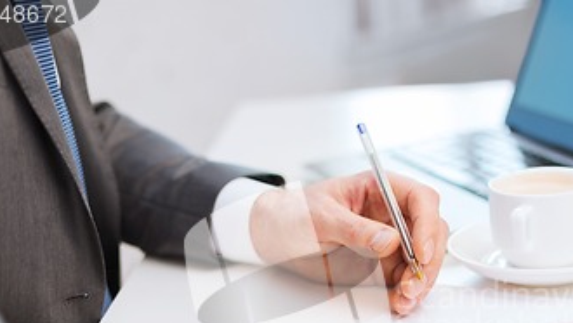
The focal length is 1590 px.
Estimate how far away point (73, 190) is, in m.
1.31
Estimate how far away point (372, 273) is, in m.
1.27
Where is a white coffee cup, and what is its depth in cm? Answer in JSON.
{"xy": [544, 216], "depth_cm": 124.1}
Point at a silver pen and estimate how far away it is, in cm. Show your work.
Location: (391, 202)
Endpoints: (360, 124), (421, 280)
Apparent size = sqrt((421 - 360)^2 + (280 - 124)^2) = 168 px
Real size: about 13.1 cm
Depth = focal length * real size / apparent size = 1590 * 13.1 / 168 = 124.0 cm
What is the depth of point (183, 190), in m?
1.42
